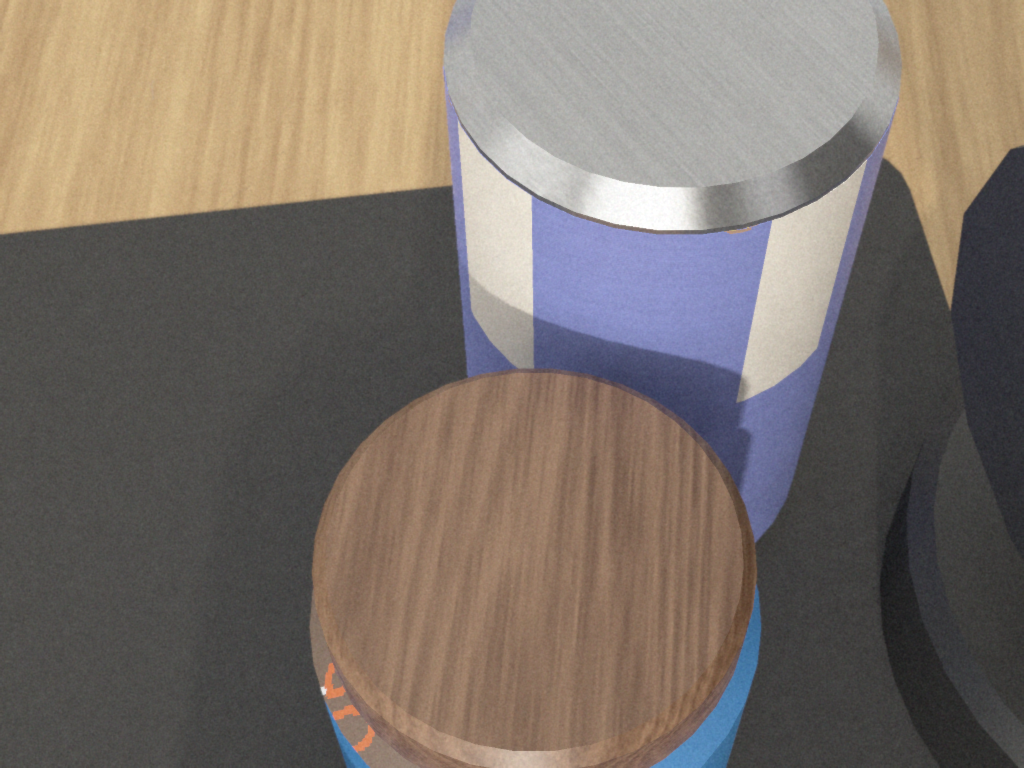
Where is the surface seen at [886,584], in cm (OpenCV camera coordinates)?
(7.1, 3.8, 29.9)

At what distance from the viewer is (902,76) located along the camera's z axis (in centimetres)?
38.1

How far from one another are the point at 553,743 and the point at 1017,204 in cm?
9.7

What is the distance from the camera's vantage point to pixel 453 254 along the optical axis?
1.164 ft

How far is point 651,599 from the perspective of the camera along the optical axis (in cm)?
20.7

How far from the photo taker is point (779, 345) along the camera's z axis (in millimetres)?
242

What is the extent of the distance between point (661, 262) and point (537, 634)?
0.175 feet

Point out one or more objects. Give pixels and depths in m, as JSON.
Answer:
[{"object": "can", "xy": [670, 200], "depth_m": 0.209}]

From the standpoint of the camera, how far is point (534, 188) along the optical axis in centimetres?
21.3

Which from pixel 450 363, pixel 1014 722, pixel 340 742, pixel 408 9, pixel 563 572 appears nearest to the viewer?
pixel 563 572

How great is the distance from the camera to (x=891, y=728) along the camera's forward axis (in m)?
0.294

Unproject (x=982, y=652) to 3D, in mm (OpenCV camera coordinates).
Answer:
(79, 45, 265)

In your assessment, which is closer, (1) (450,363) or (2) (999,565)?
(2) (999,565)

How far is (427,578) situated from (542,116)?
6.5 centimetres

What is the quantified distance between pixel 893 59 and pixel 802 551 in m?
0.121

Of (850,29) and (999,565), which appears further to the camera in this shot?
(999,565)

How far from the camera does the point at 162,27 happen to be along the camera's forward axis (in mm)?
395

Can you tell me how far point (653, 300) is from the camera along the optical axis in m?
0.223
